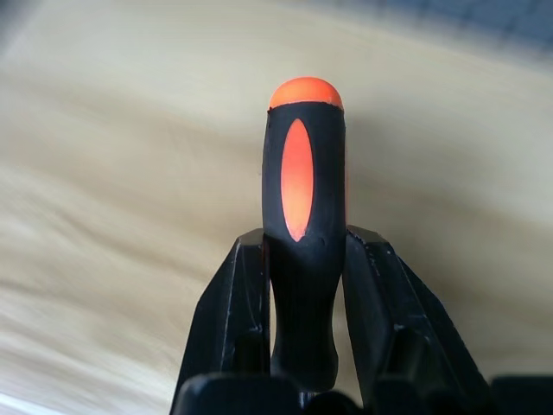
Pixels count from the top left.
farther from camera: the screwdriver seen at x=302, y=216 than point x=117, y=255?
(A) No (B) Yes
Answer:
(A)
